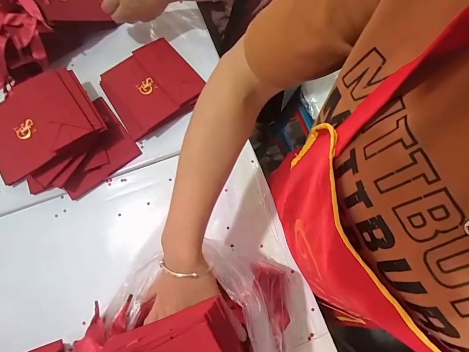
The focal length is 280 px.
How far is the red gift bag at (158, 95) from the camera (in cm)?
49.5
